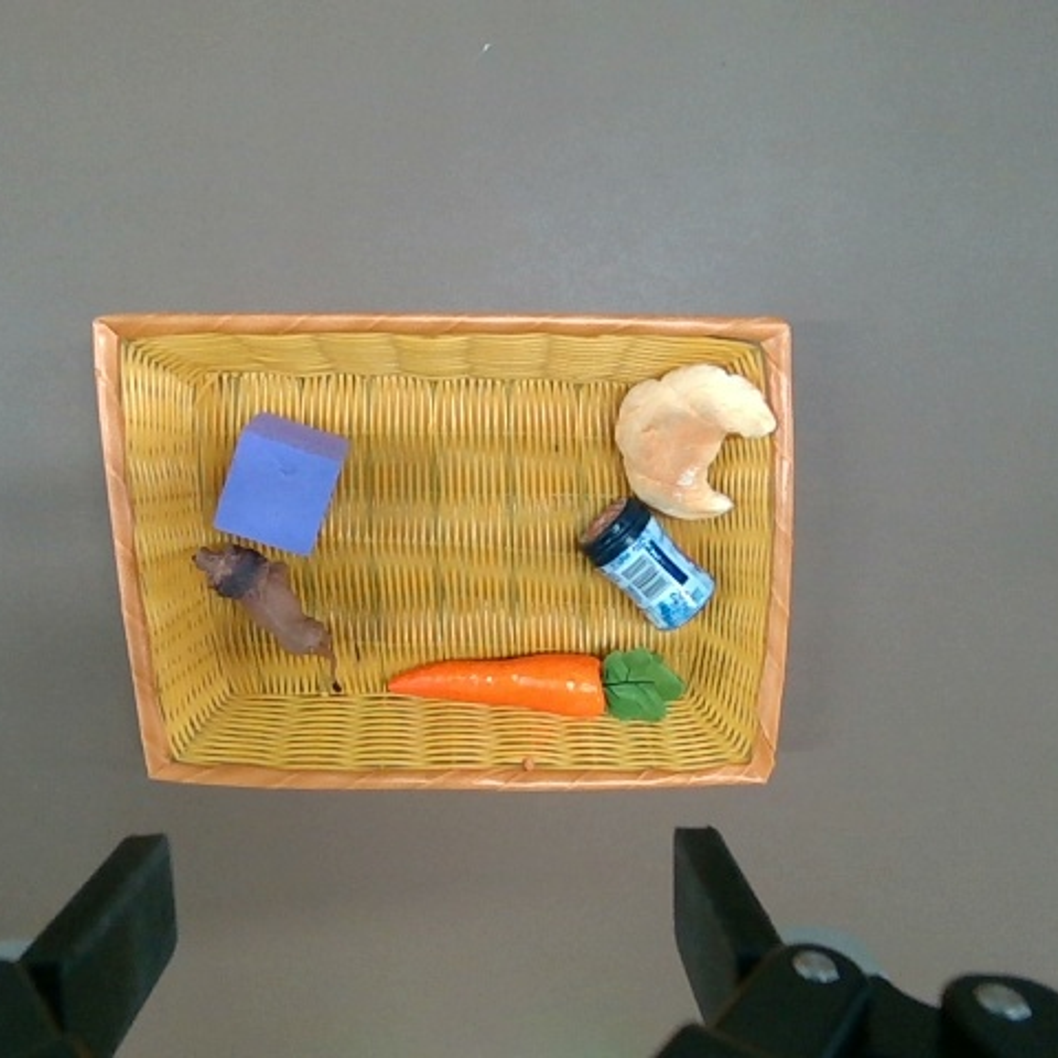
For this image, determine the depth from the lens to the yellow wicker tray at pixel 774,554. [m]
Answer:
0.508 m
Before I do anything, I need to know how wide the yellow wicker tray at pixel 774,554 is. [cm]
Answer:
39.8 cm
